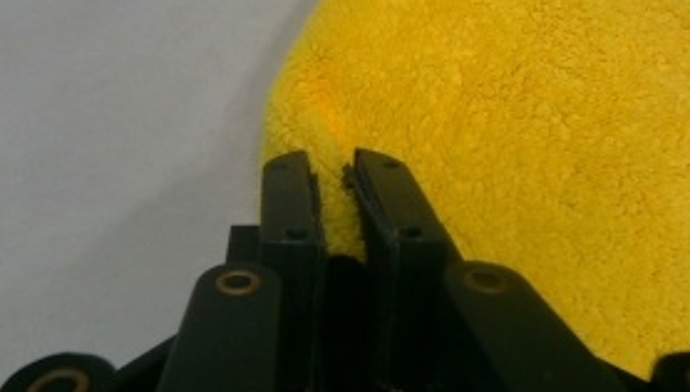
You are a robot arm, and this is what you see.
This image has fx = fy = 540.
Query: Does the spot at pixel column 98, row 145 sit beyond the 6 cm mark from the camera? Write 1 for yes and 0 for no.
Result: 1
Query: Could you estimate how far the spot at pixel column 683, row 177 is from the camera? Reply in plain English.
Result: I'd say 11.0 cm.
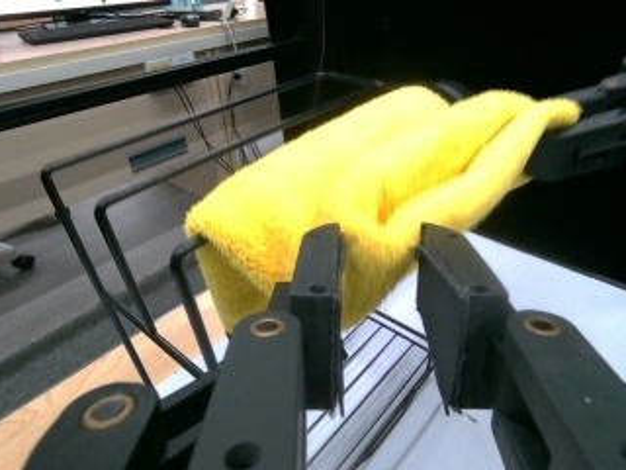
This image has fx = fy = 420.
Query: Does the spot at pixel column 564, row 402 sit beyond the 7 cm mark from the camera? Write 1 for yes and 0 for no.
Result: 0
Query: Could you estimate how far the spot at pixel column 470, row 44 is from the camera? Reply in plain English.
Result: I'd say 114.8 cm.
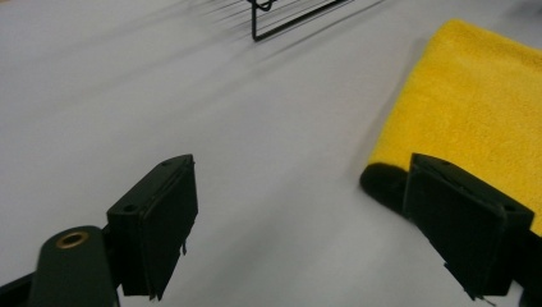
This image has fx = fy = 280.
Query: Does the spot at pixel column 119, row 14 sit beyond the 20 cm mark from the camera? Write 1 for yes and 0 for no.
Result: 1
Query: Could you estimate how far the spot at pixel column 128, row 260 is from the camera? Reply in plain English.
Result: I'd say 6.5 cm.
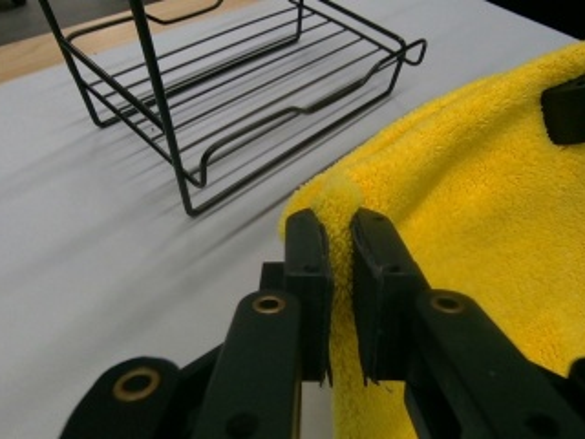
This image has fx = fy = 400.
Query: Does the spot at pixel column 249, row 216 sit beyond the 50 cm mark from the camera? Write 1 for yes and 0 for no.
Result: 0
Query: Could you estimate how far the spot at pixel column 498, row 70 is from the camera? Reply in plain English.
Result: I'd say 35.8 cm.
